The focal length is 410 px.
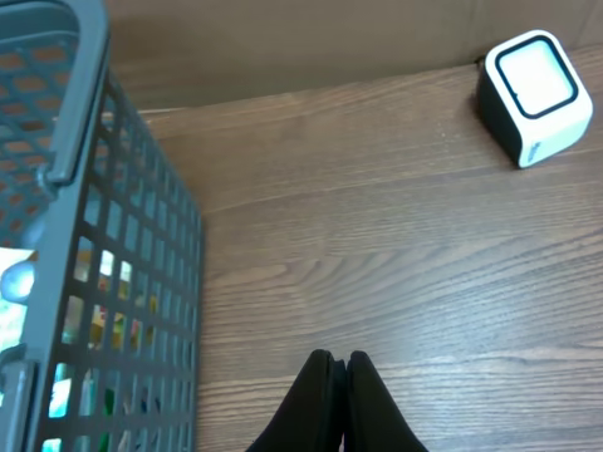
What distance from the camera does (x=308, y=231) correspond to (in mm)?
488

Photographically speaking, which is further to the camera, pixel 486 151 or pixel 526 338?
pixel 486 151

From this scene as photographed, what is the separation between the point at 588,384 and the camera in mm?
366

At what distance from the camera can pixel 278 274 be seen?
1.556 feet

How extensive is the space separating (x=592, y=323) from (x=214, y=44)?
1.751ft

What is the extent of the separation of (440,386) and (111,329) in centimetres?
30.2

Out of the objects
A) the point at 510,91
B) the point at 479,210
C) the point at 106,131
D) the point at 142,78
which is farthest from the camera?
the point at 142,78

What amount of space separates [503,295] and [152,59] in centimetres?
51.3

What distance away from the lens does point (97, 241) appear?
26.2cm

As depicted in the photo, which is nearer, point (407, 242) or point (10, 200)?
point (407, 242)

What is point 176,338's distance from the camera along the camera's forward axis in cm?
37.1

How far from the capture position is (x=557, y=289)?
0.40 m

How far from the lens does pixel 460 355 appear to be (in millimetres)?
400

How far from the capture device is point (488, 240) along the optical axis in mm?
440

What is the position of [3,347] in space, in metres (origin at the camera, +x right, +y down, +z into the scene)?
(-0.277, 0.113, 0.401)

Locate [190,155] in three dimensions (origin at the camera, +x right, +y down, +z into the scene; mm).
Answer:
(-149, -96, 568)

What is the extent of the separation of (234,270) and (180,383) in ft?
0.49

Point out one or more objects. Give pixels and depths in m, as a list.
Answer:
- grey plastic shopping basket (84, 74): 0.246 m
